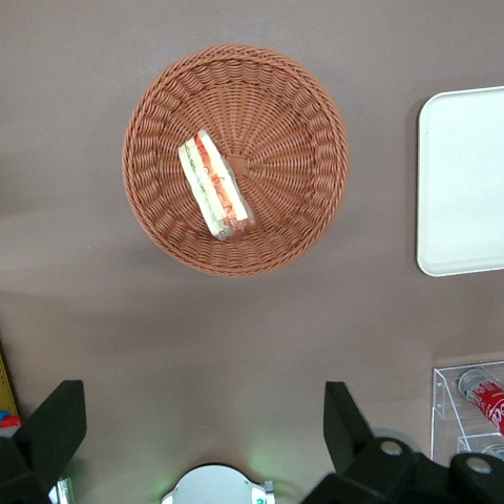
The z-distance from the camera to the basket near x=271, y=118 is 54.9 cm.
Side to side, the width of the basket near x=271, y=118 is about 29.0 cm.
